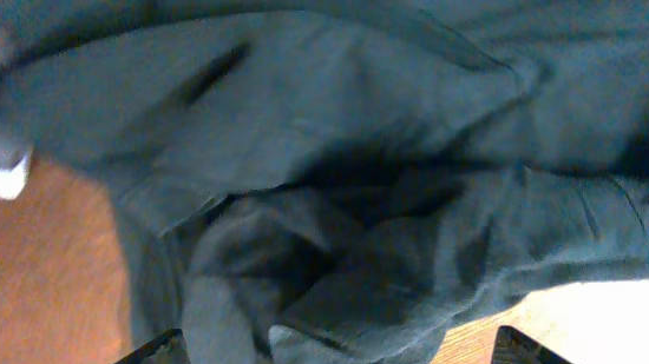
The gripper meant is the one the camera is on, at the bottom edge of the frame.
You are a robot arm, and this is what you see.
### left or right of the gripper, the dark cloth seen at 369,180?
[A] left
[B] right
[B] right

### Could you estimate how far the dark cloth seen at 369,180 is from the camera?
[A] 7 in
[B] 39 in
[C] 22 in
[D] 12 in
[A] 7 in

